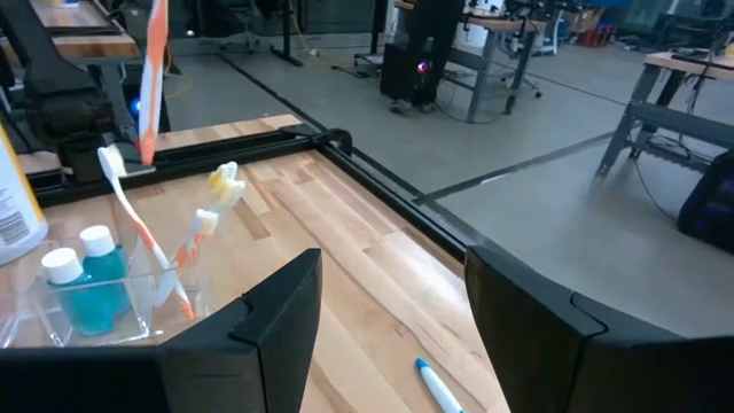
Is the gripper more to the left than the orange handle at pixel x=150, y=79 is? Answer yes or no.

no

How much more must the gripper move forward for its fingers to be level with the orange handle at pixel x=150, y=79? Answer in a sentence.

The fingertips would come level with the orange handle at pixel x=150, y=79 after a forward move of 17.3 centimetres.

